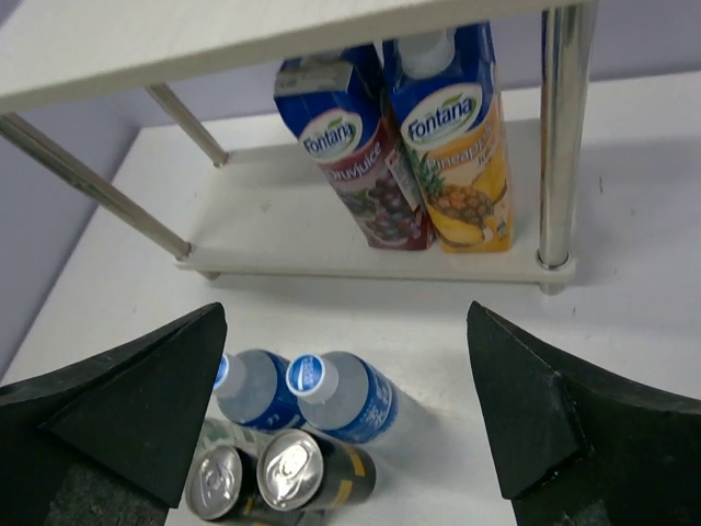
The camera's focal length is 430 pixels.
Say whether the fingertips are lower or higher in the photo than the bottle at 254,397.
higher
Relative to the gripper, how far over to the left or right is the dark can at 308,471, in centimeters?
3.2 cm left
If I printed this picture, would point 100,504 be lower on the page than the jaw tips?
yep
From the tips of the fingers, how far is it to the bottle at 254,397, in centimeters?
21.3 cm
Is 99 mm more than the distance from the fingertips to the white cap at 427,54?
nope
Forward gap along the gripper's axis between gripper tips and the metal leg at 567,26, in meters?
0.133 m
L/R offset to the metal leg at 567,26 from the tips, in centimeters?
10.3 cm right
